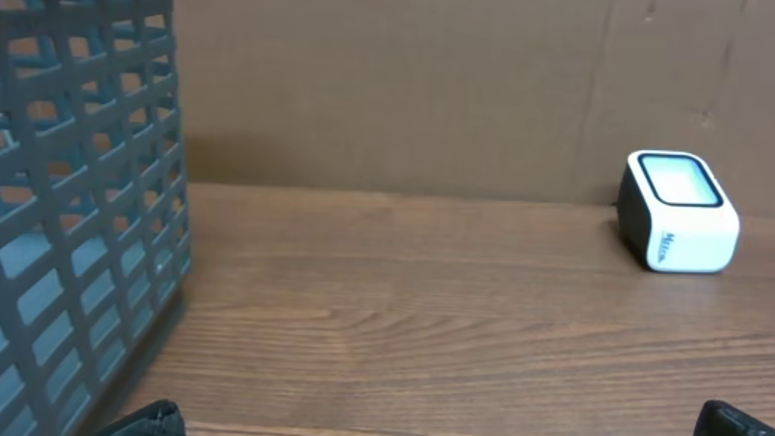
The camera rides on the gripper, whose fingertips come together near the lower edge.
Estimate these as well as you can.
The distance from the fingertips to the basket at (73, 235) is 21.1 cm.
